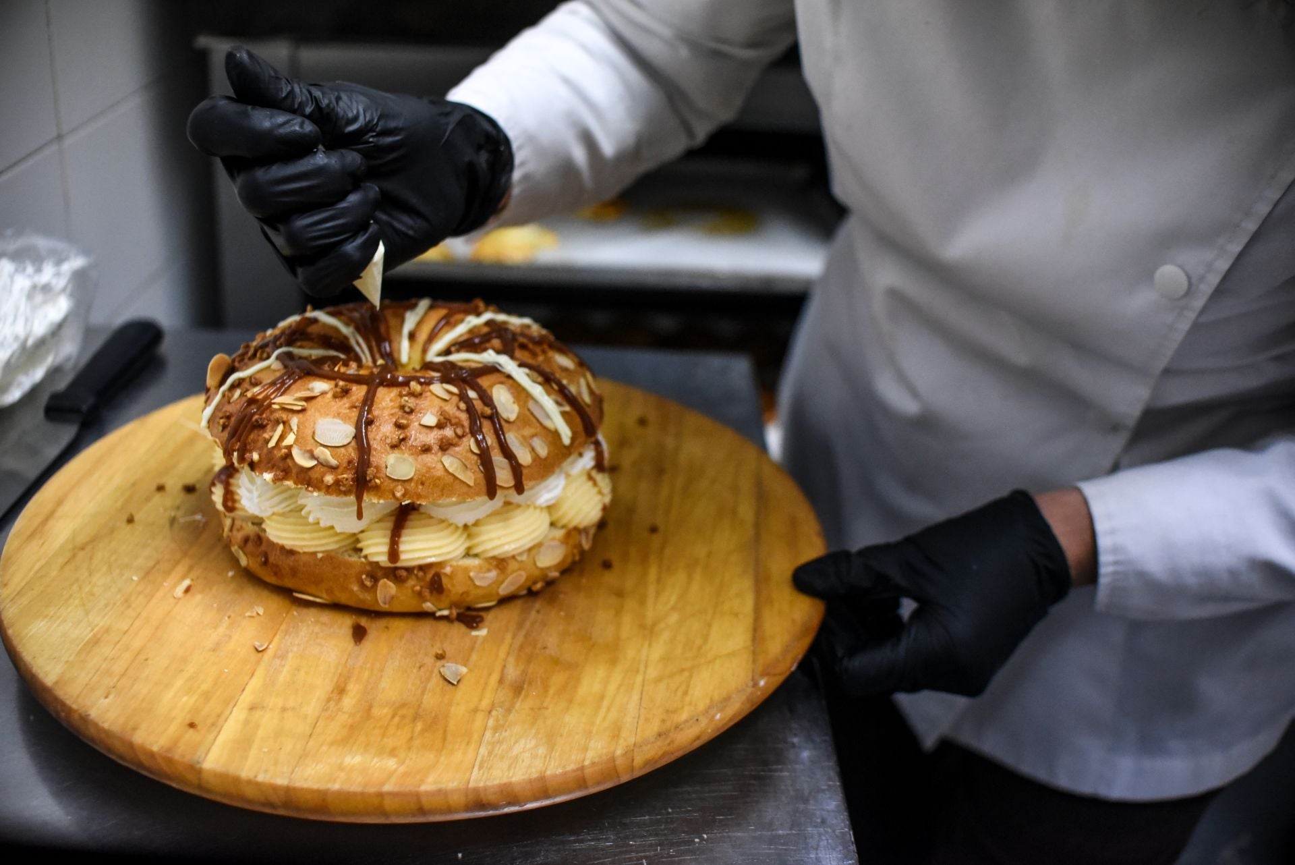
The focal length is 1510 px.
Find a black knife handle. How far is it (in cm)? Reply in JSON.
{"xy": [105, 370], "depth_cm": 91.2}
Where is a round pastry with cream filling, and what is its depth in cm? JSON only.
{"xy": [408, 455], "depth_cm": 72.9}
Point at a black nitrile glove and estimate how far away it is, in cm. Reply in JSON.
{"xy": [350, 167], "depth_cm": 71.3}
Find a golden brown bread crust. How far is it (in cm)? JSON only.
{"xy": [398, 409], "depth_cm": 74.0}
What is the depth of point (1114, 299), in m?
0.762
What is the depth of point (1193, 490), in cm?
75.1
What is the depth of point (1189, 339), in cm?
76.2
